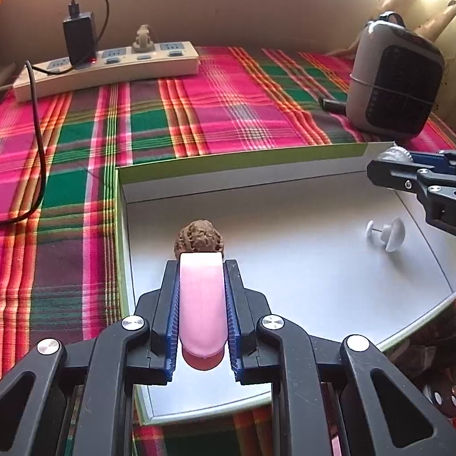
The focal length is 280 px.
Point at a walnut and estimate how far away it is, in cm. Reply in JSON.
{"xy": [198, 240], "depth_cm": 14.8}
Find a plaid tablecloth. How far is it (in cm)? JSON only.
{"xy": [20, 243], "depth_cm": 16.9}
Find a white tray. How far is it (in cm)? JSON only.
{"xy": [291, 279], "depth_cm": 16.1}
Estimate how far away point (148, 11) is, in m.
0.416
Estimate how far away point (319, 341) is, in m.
0.071
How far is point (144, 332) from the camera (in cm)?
7.6
